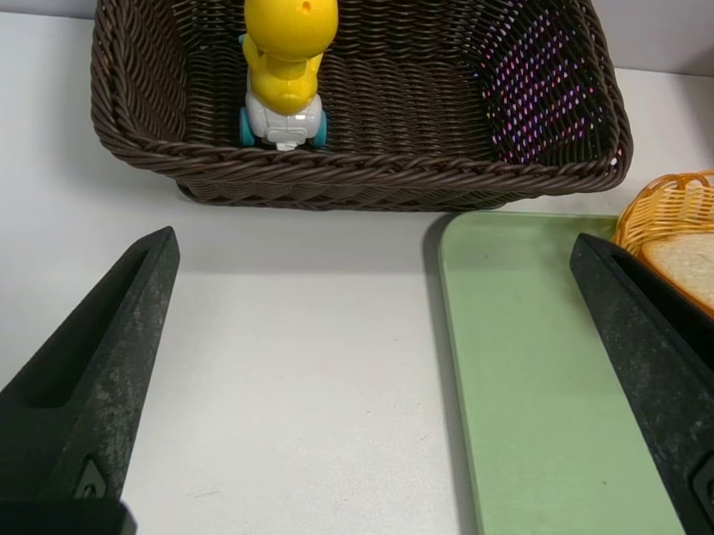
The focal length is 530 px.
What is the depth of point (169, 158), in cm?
25.0
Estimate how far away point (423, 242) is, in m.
0.372
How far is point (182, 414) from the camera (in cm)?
29.9
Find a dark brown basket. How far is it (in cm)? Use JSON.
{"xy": [470, 89], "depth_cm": 42.2}
